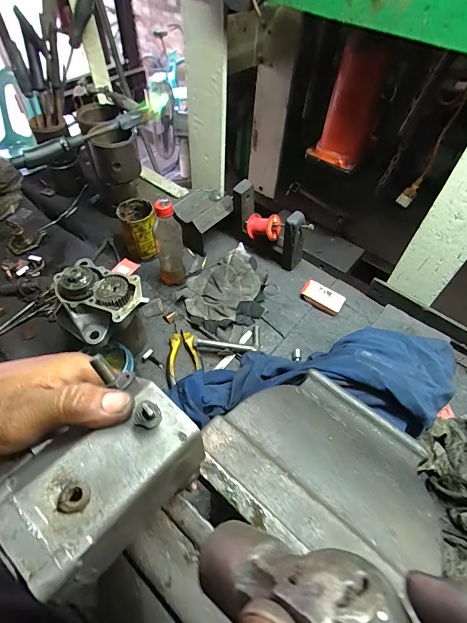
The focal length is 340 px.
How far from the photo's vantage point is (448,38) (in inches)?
19.19

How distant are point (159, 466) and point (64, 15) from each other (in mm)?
898

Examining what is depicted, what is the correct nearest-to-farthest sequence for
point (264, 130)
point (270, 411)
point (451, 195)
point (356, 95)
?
1. point (270, 411)
2. point (451, 195)
3. point (356, 95)
4. point (264, 130)

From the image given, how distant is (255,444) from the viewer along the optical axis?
0.916 feet

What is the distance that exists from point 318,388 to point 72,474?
0.933 ft

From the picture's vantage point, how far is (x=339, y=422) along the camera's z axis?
0.340 meters

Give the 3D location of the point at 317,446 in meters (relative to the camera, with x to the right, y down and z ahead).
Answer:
(0.073, 0.116, 0.294)

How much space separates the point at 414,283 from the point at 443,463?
0.416m

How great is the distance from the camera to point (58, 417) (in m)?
0.192

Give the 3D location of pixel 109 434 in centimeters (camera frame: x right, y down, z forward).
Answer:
(-7.3, 7.2, 20.0)

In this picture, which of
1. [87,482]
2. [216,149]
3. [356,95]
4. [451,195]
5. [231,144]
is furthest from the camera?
[231,144]

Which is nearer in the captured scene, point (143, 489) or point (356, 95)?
point (143, 489)

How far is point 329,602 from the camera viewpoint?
0.094 m

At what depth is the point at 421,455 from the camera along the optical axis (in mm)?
354

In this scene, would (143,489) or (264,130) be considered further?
(264,130)

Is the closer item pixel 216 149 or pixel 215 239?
pixel 215 239

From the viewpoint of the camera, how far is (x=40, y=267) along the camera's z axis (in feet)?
2.508

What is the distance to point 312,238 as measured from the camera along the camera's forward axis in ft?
3.785

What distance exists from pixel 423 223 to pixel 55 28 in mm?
828

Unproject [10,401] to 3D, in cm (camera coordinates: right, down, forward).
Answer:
(-12.9, 5.2, 19.7)

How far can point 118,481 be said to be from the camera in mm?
186

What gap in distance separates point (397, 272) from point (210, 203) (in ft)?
1.508

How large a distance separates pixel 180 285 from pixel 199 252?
11.4cm
